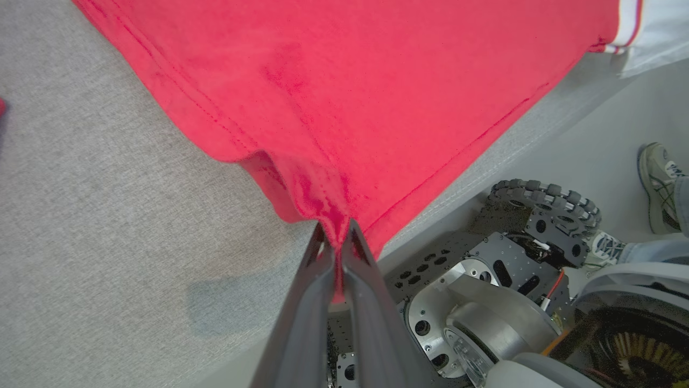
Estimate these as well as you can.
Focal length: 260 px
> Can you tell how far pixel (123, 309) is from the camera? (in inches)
6.5 inches.
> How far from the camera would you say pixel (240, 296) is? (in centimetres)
Roughly 18.6 centimetres from the viewpoint.
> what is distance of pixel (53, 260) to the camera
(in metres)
Looks like 0.151 metres.
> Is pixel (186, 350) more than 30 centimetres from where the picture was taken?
No.
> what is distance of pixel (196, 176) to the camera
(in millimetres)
Maybe 170 millimetres.
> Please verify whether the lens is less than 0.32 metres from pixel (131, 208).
Yes.
